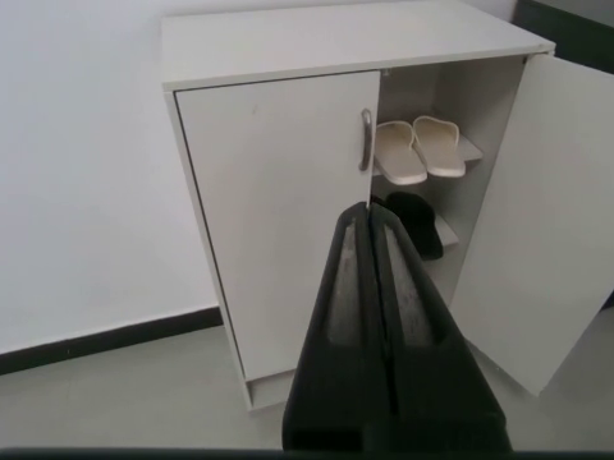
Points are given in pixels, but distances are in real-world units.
The segment joining the spot at x=17, y=385 and the spot at x=450, y=262 has a length of 93.7 cm.
Looking through the camera, the spot at x=274, y=73 is about 40.9 cm away.
Between the spot at x=450, y=262 and the spot at x=221, y=208, the greater distance from the camera belongs to the spot at x=450, y=262.
Measured from the camera, the spot at x=401, y=205 is 79.0 cm away.
In camera coordinates, the spot at x=17, y=385 has a depth of 91.7 cm.
From the camera's viewpoint, the farther of the spot at x=572, y=321 and the spot at x=310, y=30 is the spot at x=572, y=321.
In the real scene, the spot at x=221, y=208 and the spot at x=310, y=30 are separated by 23.9 cm, point to point.
